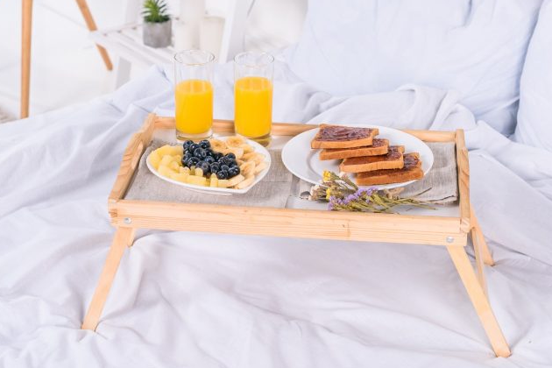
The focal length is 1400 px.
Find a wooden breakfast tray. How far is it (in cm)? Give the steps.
Position in the image: (298, 221)
Edges: (108, 203), (484, 243)
Size in pixels = sqrt((484 - 108)**2 + (243 - 203)**2) = 378 px
Real size ~ 53.6 cm
Distance = focal length * real size / size in pixels = 1400 * 53.6 / 378 = 198.5 cm
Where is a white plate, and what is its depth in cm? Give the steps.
Position in the image: (316, 168)
Edges: (282, 159), (431, 150)
Size in pixels = sqrt((431 - 282)**2 + (159 - 150)**2) = 149 px
Real size ~ 22.8 cm
Distance = focal length * real size / size in pixels = 1400 * 22.8 / 149 = 214.2 cm
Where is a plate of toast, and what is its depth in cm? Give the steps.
Position in the image: (359, 155)
Edges: (282, 150), (433, 159)
Size in pixels = sqrt((433 - 282)**2 + (159 - 150)**2) = 151 px
Real size ~ 22.7 cm
Distance = focal length * real size / size in pixels = 1400 * 22.7 / 151 = 210.5 cm
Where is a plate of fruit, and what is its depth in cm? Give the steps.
Position in the image: (212, 165)
Edges: (145, 164), (269, 165)
Size in pixels = sqrt((269 - 145)**2 + (165 - 164)**2) = 124 px
Real size ~ 18.3 cm
Distance = focal length * real size / size in pixels = 1400 * 18.3 / 124 = 206.6 cm
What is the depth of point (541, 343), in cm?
203.5
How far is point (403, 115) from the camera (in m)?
2.44
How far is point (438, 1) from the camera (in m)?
2.57
